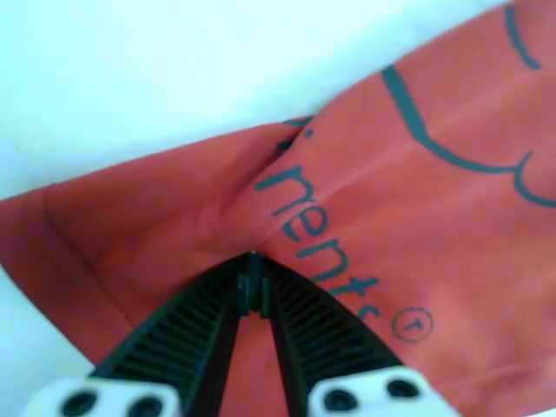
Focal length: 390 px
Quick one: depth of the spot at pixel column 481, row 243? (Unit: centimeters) I'd say 12.9 cm.
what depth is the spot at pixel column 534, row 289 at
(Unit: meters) 0.138 m from the camera.
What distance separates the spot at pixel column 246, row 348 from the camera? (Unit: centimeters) Roughly 14.2 cm.
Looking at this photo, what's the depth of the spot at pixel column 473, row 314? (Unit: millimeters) It's 144 mm away.
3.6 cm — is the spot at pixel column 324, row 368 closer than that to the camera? No
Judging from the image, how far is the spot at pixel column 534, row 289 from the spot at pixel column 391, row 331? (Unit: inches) The distance is about 2.0 in.
